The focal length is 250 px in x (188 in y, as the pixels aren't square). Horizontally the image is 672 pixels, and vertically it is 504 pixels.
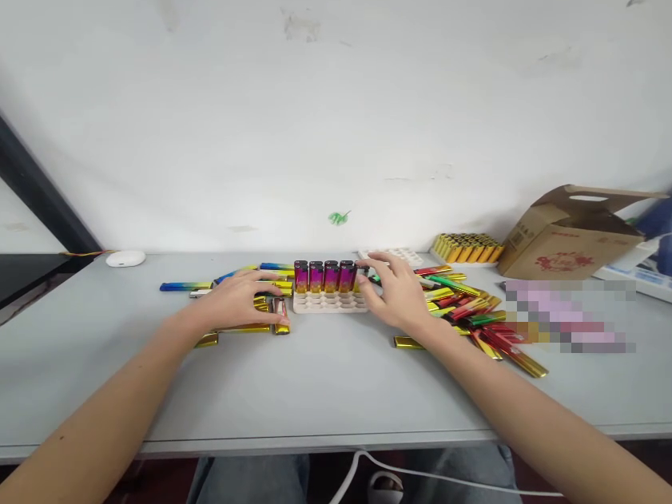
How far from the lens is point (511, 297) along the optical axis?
0.476 m

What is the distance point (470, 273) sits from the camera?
518 millimetres

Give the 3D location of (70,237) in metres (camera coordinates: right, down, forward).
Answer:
(-0.512, -0.037, 0.457)

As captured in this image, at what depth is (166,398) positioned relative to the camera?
23.5 centimetres

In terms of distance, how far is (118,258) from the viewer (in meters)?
0.453

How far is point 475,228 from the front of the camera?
572 millimetres

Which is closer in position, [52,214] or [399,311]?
[399,311]

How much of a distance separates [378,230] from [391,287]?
0.250 metres

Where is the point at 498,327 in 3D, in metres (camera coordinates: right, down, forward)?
(0.231, 0.145, 0.379)

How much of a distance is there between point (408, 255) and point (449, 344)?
29.7 centimetres

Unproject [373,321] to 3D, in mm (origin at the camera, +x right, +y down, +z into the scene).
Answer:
(54, 135, 374)

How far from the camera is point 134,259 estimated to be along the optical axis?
462 mm

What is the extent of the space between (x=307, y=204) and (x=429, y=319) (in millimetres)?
323

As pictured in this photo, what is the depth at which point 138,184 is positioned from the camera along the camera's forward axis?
415 mm

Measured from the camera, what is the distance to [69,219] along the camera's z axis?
439 mm

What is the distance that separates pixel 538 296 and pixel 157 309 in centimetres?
60.7

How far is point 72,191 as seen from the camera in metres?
0.418

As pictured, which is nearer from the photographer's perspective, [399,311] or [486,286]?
[399,311]

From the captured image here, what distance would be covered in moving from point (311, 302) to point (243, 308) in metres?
0.114

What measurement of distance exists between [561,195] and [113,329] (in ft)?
2.429
